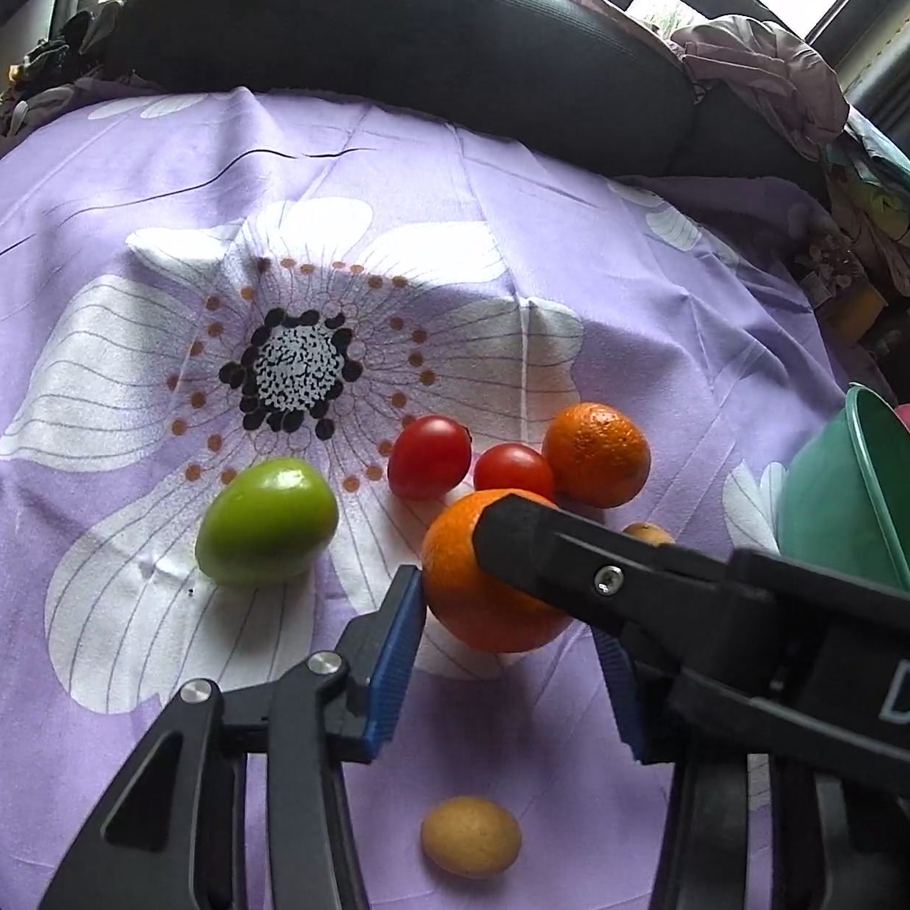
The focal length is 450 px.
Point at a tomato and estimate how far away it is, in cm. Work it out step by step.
Location: (431, 450)
Edge pixels: (429, 415), (429, 499)
Size in the image = 499 - 415 = 84 px
Physical size ≈ 2.7 cm
Distance = focal length * physical size / size in the image = 450 * 2.7 / 84 = 14.5 cm
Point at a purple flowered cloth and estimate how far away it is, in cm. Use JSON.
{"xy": [175, 291], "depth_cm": 12.3}
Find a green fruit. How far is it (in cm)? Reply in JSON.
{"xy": [277, 516], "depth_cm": 10.5}
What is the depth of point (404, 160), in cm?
26.1
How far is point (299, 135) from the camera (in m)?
0.238
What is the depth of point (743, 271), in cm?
40.1
